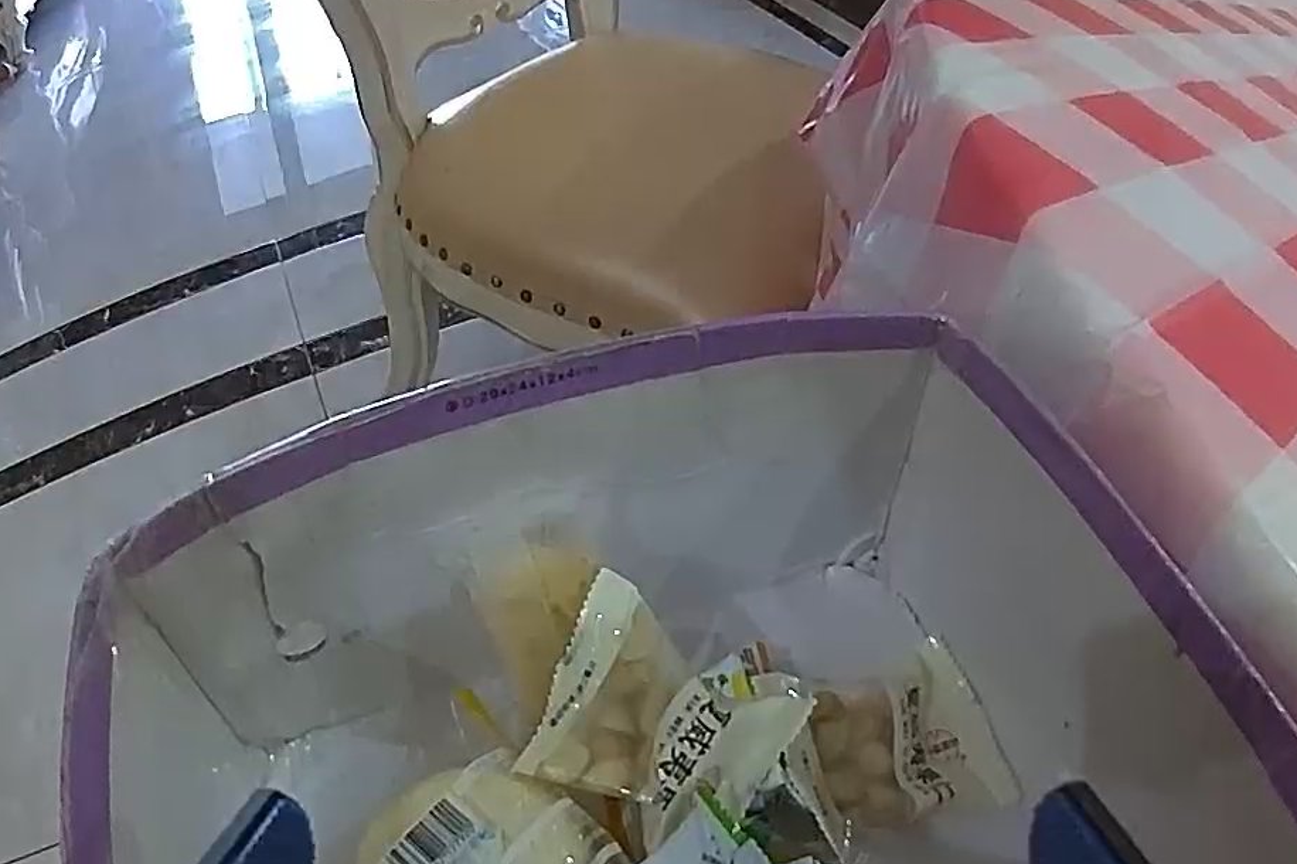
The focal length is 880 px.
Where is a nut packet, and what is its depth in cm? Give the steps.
Position in the image: (618, 679)
Opposite edges: (577, 788), (650, 612)
Apparent size = √((650 − 577)² + (788 − 612)²) = 191 px
True size ≈ 5.4 cm
Distance = focal length × true size ÷ apparent size = 880 × 5.4 ÷ 191 = 24.9 cm
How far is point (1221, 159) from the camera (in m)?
0.31
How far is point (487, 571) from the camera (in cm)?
25.5
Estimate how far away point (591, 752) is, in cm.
23.4
